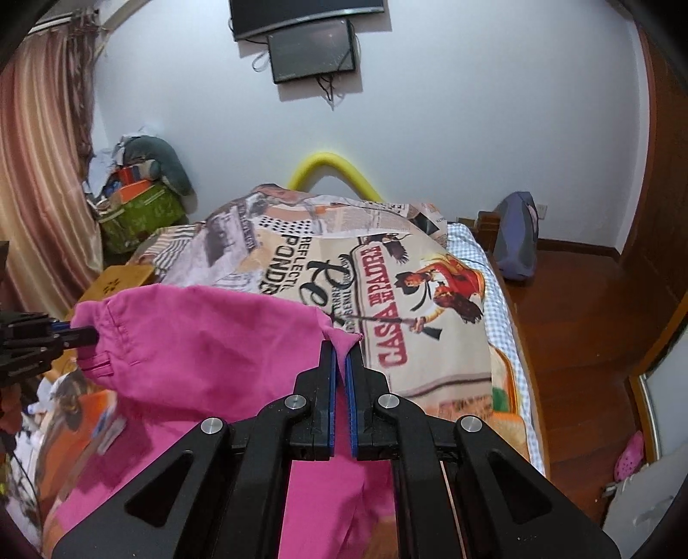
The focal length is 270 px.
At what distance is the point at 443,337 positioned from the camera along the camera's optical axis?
32.4cm

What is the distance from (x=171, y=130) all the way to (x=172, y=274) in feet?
4.31

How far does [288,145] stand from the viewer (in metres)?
1.26

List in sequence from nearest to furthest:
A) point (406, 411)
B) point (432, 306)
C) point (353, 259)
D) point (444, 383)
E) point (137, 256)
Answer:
point (406, 411) < point (444, 383) < point (432, 306) < point (353, 259) < point (137, 256)

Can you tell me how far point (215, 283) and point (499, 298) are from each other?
2.046ft

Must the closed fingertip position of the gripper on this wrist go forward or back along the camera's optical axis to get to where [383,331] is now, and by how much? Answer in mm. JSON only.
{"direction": "forward", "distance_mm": 234}

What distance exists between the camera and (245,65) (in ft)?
3.19

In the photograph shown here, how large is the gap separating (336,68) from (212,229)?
3.037ft

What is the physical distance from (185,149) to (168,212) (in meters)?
0.42

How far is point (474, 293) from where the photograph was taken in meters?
0.41

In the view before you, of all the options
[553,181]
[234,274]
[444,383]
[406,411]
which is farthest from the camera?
[553,181]

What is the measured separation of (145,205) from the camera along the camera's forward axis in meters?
1.24

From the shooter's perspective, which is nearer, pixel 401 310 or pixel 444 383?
pixel 444 383

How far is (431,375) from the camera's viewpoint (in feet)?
0.95

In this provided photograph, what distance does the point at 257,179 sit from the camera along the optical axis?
1.41 meters

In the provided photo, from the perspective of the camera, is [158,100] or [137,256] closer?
[137,256]

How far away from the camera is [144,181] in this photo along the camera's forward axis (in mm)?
1234

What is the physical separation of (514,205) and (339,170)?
0.93 metres

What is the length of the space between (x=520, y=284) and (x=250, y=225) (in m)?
1.27

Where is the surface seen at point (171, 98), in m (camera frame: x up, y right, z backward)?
(1.151, -1.012, -1.096)

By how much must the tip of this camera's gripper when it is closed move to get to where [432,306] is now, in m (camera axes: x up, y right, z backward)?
(0.006, 0.138, -0.238)

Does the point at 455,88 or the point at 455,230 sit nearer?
the point at 455,230

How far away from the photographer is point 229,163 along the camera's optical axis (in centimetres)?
136.0

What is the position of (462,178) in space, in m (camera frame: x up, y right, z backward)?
(0.560, 0.666, -1.203)

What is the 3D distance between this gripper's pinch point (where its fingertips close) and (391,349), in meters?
0.23

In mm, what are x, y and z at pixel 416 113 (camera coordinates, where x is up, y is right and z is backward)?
(827, 387, -1042)

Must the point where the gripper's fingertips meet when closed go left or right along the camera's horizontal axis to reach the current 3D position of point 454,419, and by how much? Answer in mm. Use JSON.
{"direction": "right", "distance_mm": 128}
